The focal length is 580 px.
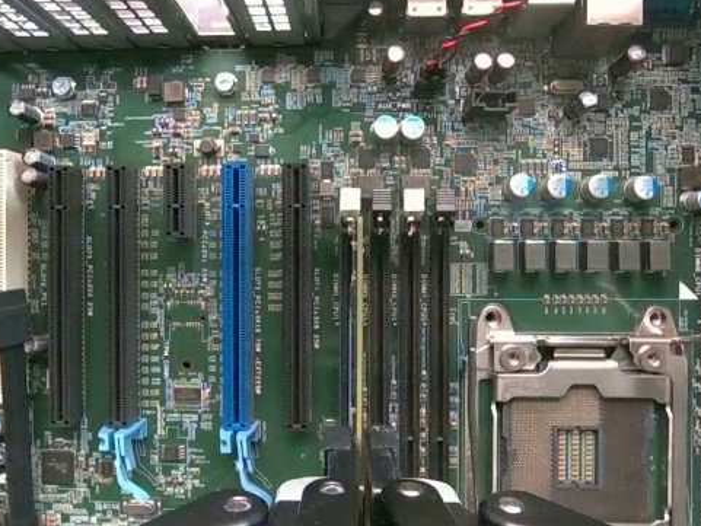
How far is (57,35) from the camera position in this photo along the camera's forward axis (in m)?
0.19

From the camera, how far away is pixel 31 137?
0.20m

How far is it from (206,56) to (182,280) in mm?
80

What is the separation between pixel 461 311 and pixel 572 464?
6.4 centimetres

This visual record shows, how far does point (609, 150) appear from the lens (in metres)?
0.20

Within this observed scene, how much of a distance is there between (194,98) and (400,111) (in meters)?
0.07

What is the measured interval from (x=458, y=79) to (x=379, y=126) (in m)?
0.03

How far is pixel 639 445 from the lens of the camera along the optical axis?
20.0 centimetres

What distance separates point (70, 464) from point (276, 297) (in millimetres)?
96

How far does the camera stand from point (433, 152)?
20.1 cm

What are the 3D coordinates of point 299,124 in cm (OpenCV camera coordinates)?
(-1.8, -4.9, 20.1)

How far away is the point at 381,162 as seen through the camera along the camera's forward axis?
0.20m

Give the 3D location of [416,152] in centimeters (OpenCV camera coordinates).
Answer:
(2.3, -3.9, 20.0)

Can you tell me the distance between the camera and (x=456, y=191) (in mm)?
201

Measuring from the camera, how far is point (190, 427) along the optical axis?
0.663 ft

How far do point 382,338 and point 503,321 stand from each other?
4.2 centimetres

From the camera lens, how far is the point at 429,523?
9.6 cm

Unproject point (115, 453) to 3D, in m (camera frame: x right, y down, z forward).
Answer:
(-0.078, 0.063, 0.186)
